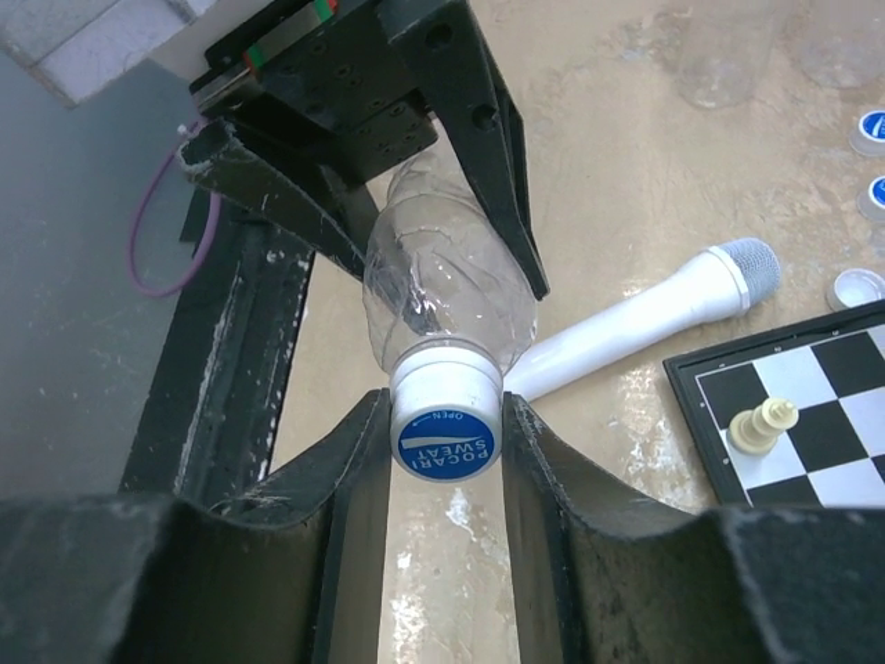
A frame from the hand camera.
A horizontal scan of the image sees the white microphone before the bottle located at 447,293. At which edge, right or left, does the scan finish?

left

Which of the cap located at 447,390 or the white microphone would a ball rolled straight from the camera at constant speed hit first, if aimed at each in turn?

the cap

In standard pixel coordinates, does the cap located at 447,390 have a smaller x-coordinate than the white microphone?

yes

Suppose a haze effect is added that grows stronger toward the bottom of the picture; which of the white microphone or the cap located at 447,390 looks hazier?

the cap

